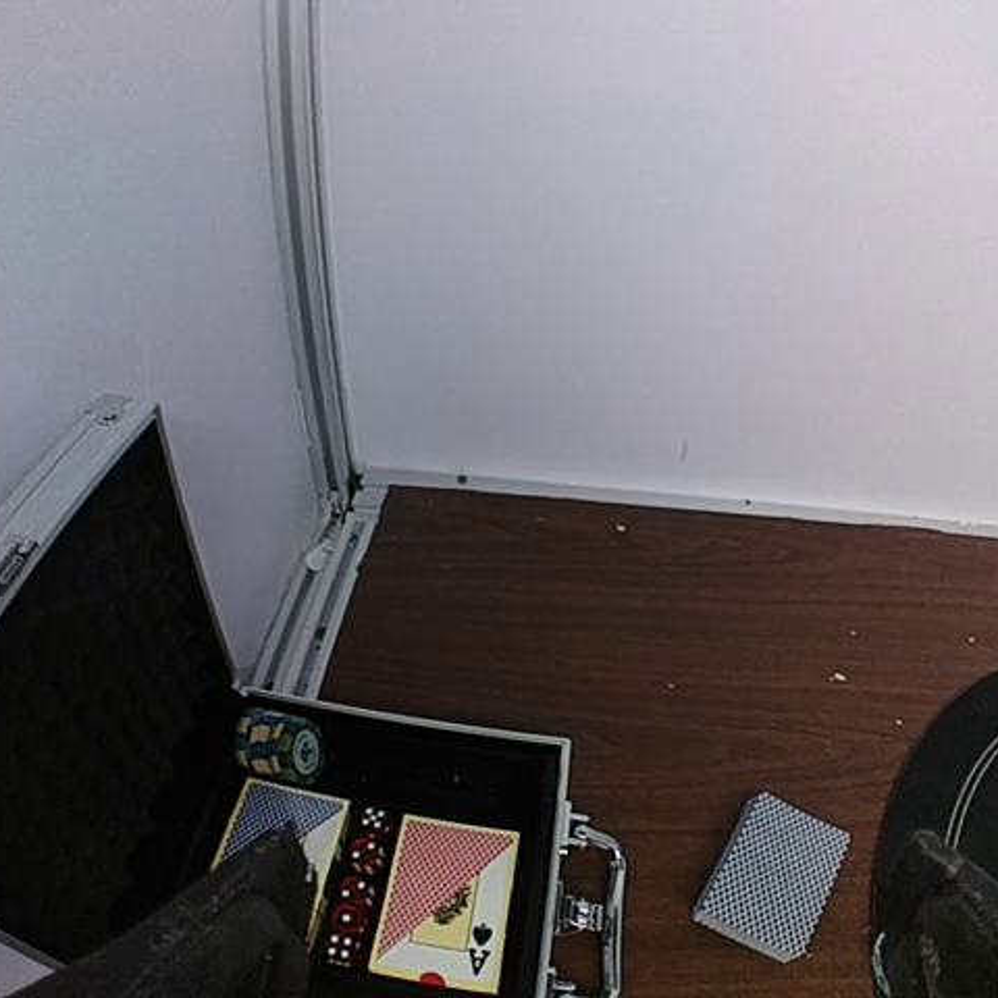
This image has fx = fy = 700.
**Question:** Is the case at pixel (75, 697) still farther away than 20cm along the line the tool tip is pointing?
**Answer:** No.

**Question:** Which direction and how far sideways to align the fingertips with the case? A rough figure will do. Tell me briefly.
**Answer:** 22cm to the left.

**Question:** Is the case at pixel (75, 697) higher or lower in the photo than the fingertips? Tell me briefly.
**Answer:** In the photo, the case at pixel (75, 697) appears higher than the fingertips.

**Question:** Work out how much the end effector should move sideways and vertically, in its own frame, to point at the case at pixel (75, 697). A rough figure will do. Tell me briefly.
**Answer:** Move the gripper 22cm to the left and 8cm down.

